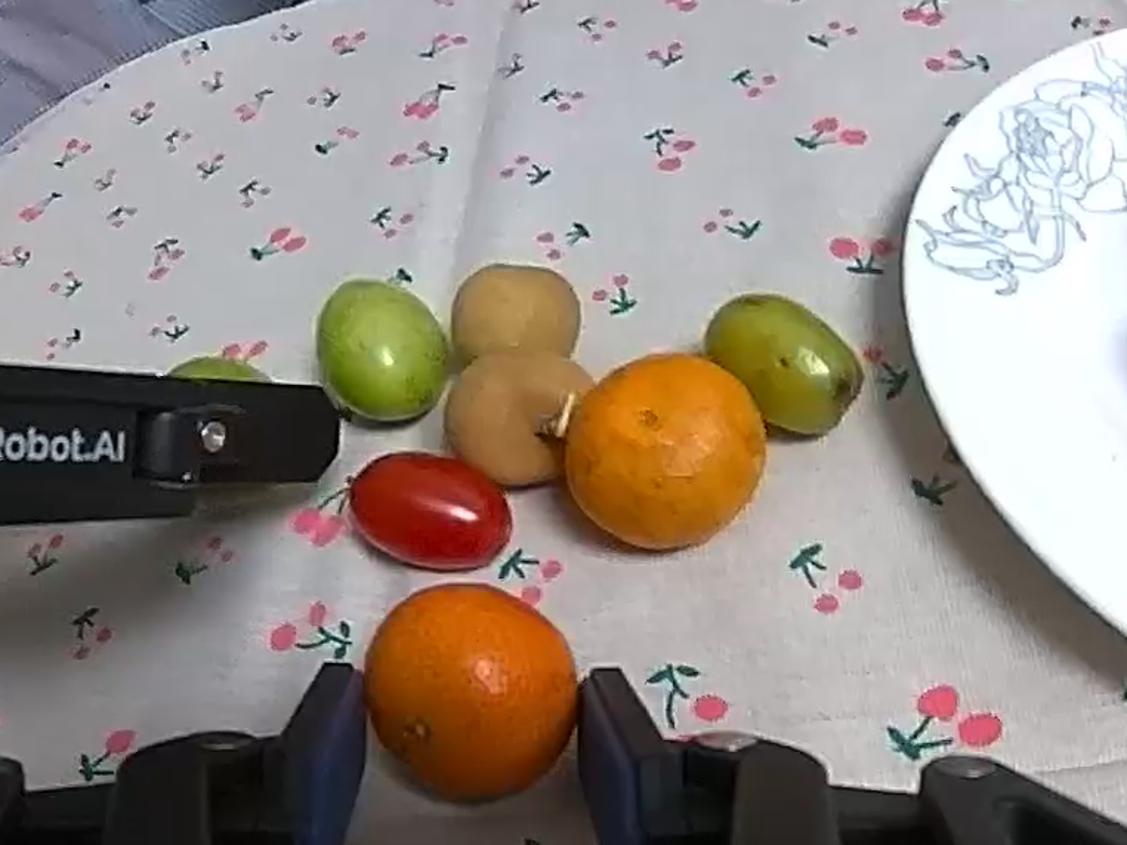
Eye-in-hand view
**Question:** Under the convention that brightness falls off with distance from the lens in a depth image, which object shows up more dimly, the red cherry tomato at column 426, row 509 or the orange at column 468, row 677?
A) the red cherry tomato
B) the orange
**Answer:** A

**Question:** If you swept your eyes up from the bottom edge of the picture, which of the red cherry tomato at column 426, row 509 or the orange at column 468, row 677 would you come to first?
A) the orange
B) the red cherry tomato
**Answer:** A

